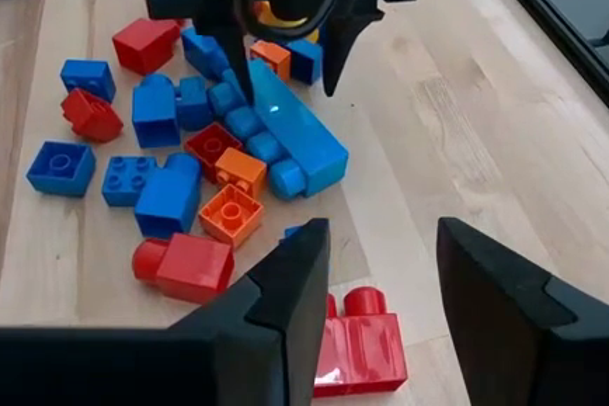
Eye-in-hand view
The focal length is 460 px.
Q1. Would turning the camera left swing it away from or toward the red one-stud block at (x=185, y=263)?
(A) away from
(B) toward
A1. B

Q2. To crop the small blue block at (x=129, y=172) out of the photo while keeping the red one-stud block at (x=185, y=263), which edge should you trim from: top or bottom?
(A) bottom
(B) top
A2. B

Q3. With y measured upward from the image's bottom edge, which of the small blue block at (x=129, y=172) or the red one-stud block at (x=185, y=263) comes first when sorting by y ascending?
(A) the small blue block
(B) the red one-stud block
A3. B

